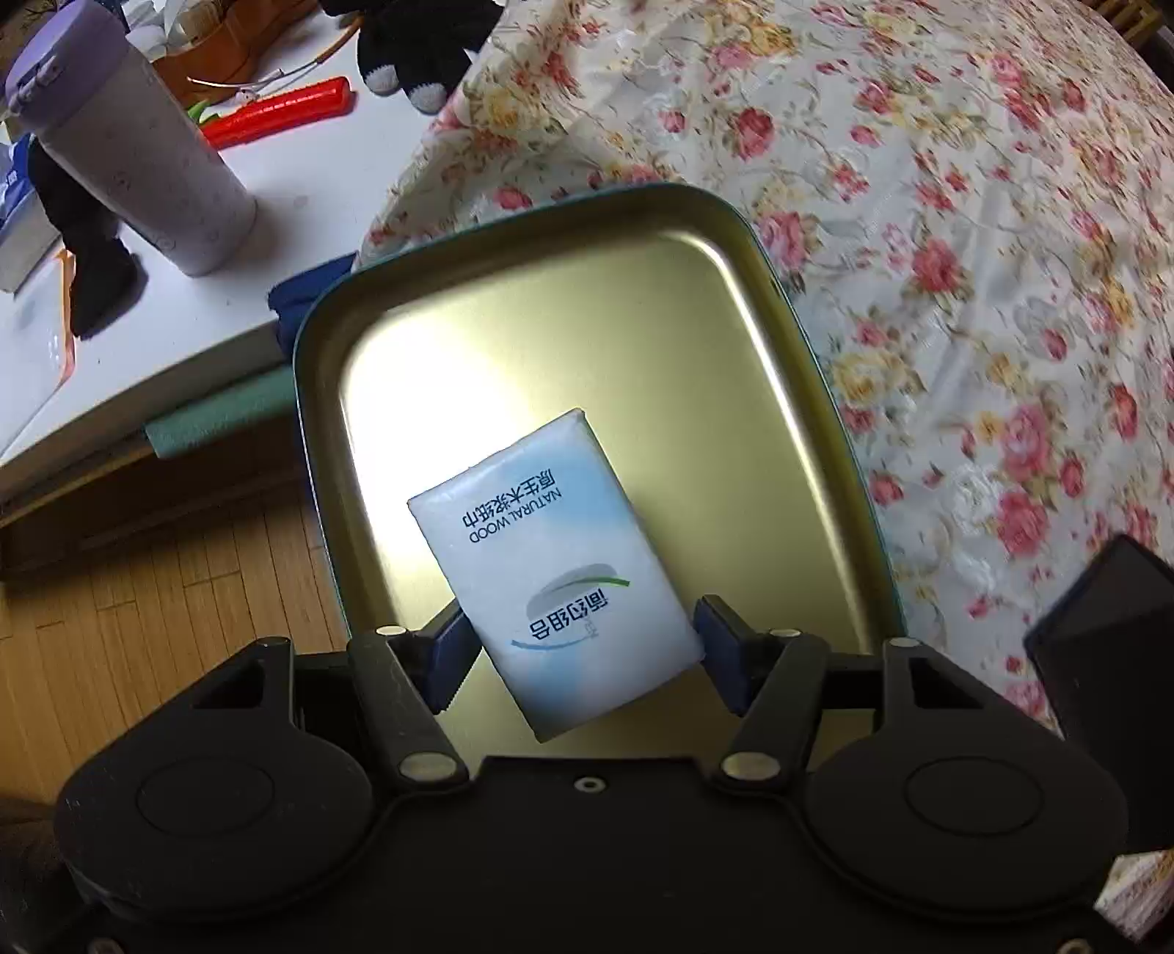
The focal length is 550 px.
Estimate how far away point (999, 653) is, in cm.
16.1
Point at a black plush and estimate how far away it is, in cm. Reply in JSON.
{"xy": [410, 43], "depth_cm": 24.8}
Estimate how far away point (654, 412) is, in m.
0.224
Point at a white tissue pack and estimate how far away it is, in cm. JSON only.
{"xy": [555, 565], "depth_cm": 12.4}
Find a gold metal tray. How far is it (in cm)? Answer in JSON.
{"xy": [718, 351], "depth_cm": 22.7}
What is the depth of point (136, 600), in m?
0.477
